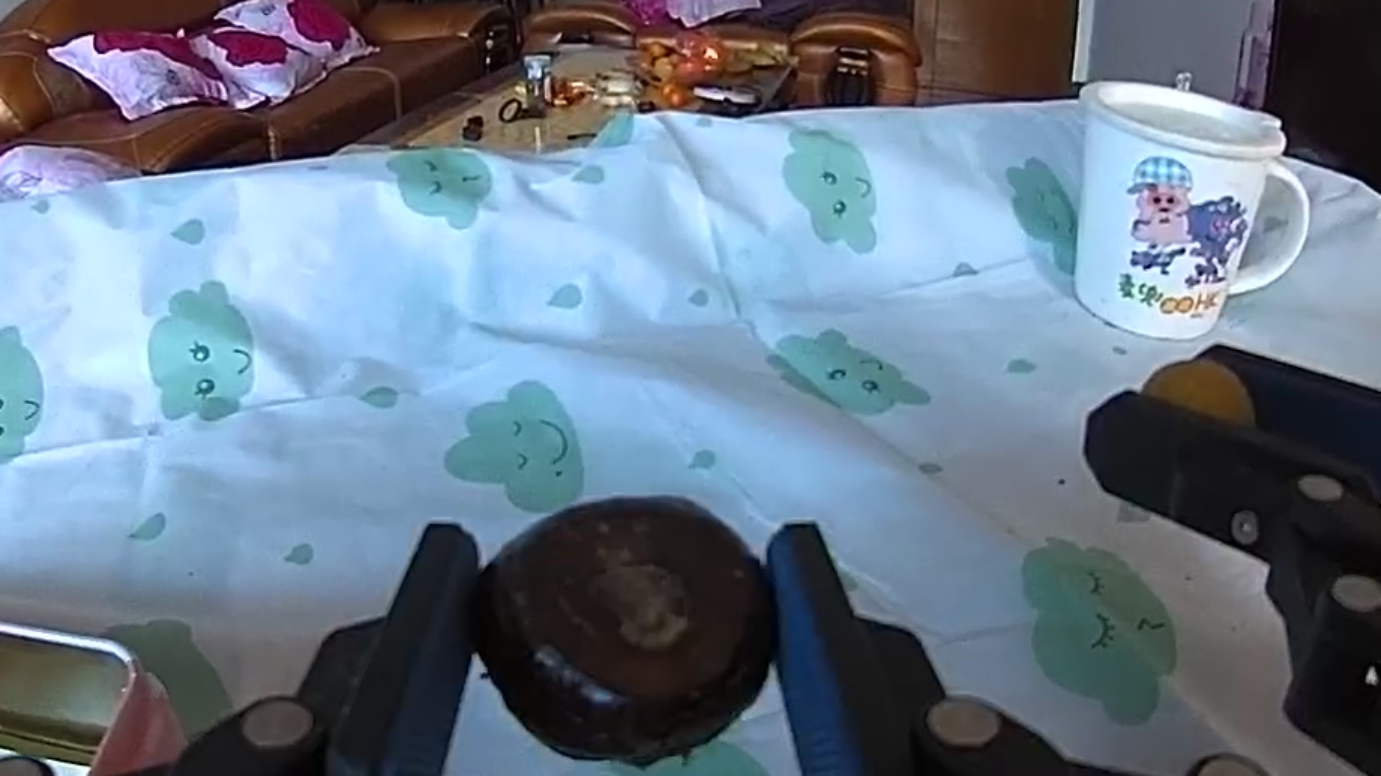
### Where along the depth axis is the dark brown round fruit seen at 625,616, counting from the camera?
About 0.106 m

### 0.07 m wide hole, the dark brown round fruit seen at 625,616 pass or not
(Y/N)
Y

